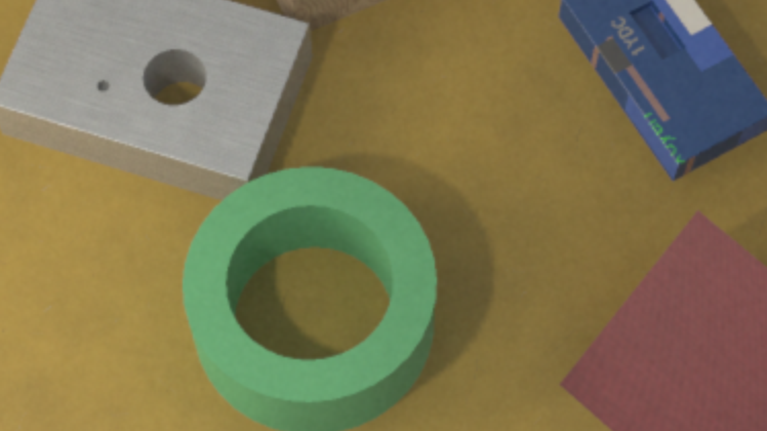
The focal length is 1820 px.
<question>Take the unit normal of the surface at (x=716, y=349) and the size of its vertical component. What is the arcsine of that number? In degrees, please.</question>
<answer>54</answer>
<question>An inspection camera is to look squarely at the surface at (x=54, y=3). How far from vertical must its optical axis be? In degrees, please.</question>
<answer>0</answer>
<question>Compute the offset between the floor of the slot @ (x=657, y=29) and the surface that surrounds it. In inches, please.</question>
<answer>0.2</answer>
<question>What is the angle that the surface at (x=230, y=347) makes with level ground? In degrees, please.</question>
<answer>0</answer>
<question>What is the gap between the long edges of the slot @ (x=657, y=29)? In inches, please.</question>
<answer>0.6</answer>
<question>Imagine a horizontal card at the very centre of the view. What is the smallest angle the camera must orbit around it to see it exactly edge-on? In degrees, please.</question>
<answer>65</answer>
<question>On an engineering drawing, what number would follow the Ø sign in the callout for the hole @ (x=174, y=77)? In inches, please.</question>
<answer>1.2</answer>
